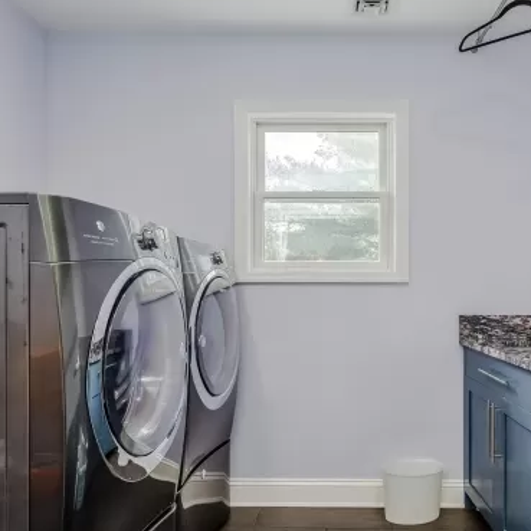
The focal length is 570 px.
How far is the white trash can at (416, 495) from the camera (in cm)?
262.9
